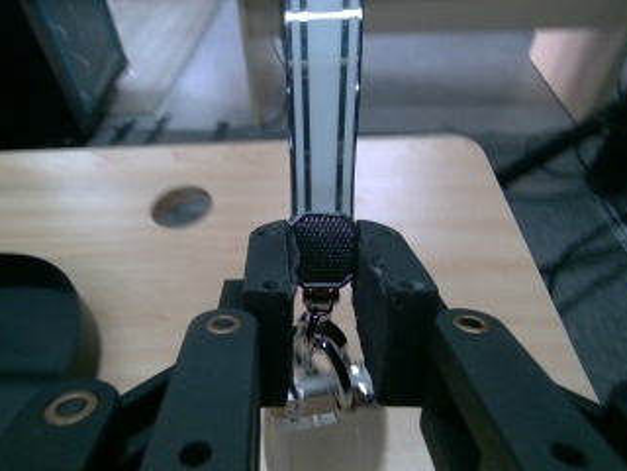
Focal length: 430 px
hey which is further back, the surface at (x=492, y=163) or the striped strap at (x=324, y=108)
surface at (x=492, y=163)
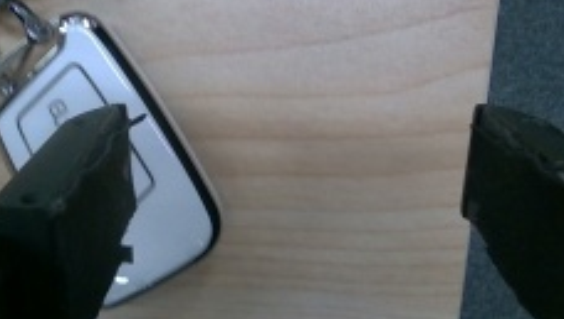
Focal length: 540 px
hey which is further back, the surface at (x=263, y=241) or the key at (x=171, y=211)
surface at (x=263, y=241)
